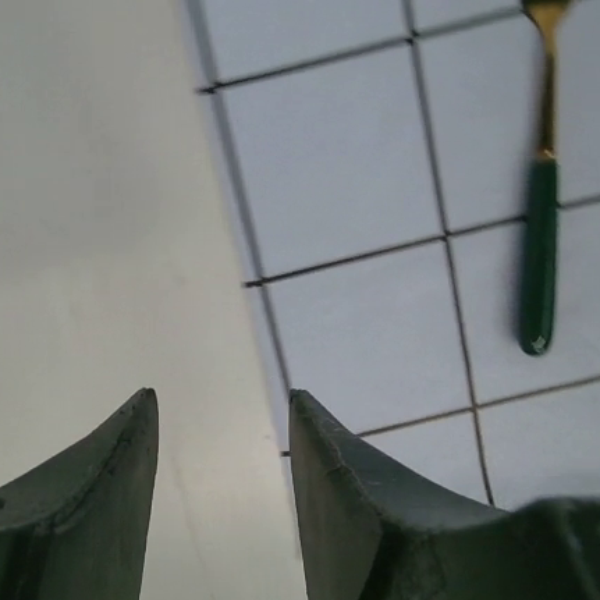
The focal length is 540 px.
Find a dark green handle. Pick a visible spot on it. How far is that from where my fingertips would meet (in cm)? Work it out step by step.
Where the fingertips would meet: pixel (221, 403), depth ≈ 14.9 cm
Dark green handle: pixel (539, 251), depth ≈ 23.2 cm
Forward = object depth − fingertip depth = 23.2 − 14.9 = 8.3 cm
Right of the fingertips ≈ 13.6 cm
Down from the fingertips ≈ -5.5 cm
Straight-line distance = √(forward² + right² + down²) = √(8.3² + 13.6² + (-5.5)²) = 16.9 cm
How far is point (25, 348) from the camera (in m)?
0.246
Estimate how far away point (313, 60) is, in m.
0.221
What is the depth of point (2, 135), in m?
0.226
